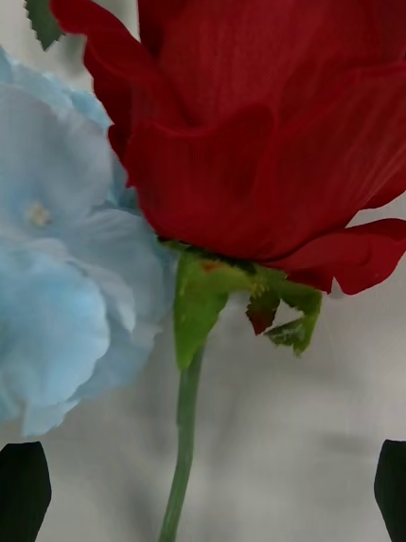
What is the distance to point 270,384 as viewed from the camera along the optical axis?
12.2 centimetres

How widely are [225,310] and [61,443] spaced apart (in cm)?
7.9

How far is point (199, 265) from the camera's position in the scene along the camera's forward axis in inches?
3.29

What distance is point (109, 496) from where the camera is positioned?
131mm

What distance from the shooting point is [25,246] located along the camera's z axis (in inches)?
2.93

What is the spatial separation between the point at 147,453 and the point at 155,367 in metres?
0.030

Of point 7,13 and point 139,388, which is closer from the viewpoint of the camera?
point 139,388

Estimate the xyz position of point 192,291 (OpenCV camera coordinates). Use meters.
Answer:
(-0.002, 0.005, 0.087)

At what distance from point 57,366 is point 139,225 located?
0.036 metres

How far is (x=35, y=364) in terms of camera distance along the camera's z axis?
7.8cm

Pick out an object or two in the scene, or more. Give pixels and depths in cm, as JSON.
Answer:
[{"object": "blue flower", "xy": [47, 277], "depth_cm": 7.5}, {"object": "stem", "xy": [181, 439], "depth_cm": 12.7}]

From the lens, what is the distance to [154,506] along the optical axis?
0.127 m

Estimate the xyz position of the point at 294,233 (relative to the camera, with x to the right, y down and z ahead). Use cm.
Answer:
(1.8, -0.7, 7.4)

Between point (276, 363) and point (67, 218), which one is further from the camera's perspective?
point (276, 363)

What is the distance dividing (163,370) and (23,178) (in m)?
0.079

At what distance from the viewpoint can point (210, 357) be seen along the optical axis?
4.99 inches

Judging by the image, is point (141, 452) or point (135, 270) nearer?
point (135, 270)

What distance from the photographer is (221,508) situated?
0.401 ft
